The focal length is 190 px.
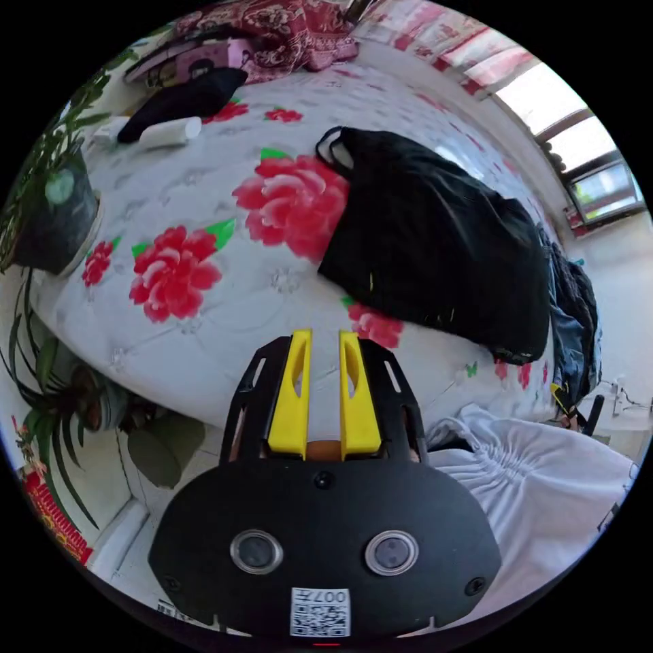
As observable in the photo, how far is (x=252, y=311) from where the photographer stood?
19.0 centimetres

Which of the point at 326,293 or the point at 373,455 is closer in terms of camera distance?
the point at 373,455

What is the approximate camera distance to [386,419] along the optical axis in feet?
0.225

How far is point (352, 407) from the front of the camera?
0.242 feet

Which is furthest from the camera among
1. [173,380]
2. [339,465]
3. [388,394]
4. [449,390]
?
[449,390]

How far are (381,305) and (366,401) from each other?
0.168 m

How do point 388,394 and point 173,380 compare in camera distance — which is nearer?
point 388,394

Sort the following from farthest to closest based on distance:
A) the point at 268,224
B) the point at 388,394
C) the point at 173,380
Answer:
the point at 268,224 > the point at 173,380 > the point at 388,394

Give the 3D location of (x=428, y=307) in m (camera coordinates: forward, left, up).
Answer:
(0.233, -0.133, 0.032)

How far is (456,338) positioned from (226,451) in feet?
1.032

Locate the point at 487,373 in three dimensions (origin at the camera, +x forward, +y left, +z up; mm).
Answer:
(278, -298, -77)

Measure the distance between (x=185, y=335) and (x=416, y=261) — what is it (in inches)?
10.95

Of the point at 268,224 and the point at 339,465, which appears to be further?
the point at 268,224

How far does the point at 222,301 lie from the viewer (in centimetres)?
18.3

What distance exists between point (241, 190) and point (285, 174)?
6.6 centimetres

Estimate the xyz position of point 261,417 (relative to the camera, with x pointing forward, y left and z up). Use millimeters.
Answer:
(68, 26, -34)

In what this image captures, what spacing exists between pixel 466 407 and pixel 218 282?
386mm

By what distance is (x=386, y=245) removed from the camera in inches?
8.34

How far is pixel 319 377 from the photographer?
0.198 m

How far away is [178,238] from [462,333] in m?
0.418

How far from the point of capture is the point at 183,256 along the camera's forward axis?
0.175 metres

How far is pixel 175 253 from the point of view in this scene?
17.2 cm

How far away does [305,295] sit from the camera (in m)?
0.206
